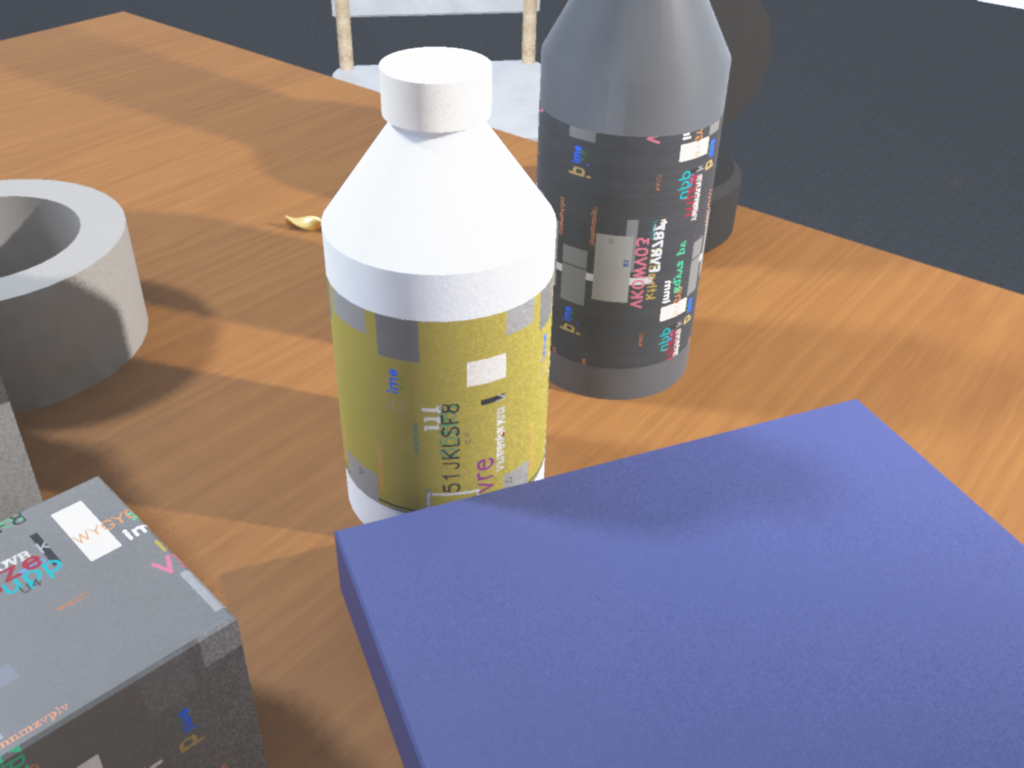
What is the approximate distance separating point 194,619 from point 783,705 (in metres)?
0.142

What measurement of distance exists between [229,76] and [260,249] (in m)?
0.261

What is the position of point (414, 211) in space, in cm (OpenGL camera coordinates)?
(-2.6, 4.6, -26.7)

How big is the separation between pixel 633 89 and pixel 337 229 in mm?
111

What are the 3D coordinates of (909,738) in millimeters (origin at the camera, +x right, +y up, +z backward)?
(96, -85, -242)

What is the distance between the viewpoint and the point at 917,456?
0.330 m

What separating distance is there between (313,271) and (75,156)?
204mm

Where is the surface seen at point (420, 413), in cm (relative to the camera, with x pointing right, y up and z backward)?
(-2.7, -0.9, -29.4)

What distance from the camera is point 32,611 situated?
21.6 centimetres

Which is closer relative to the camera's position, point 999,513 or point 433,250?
point 433,250

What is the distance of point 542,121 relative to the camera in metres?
0.355

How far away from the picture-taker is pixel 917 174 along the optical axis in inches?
111.25

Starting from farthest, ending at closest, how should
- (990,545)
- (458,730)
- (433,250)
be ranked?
(990,545) → (433,250) → (458,730)

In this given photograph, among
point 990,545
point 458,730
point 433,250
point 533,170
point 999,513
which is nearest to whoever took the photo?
point 458,730

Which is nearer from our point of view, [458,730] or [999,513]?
[458,730]

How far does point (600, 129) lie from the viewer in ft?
1.097

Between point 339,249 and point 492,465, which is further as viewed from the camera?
point 492,465

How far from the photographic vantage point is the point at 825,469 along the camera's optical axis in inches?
12.73

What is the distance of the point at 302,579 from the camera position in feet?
1.034

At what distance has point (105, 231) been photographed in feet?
1.314

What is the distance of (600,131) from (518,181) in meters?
0.066

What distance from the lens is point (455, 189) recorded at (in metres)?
0.268

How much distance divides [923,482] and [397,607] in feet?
0.560
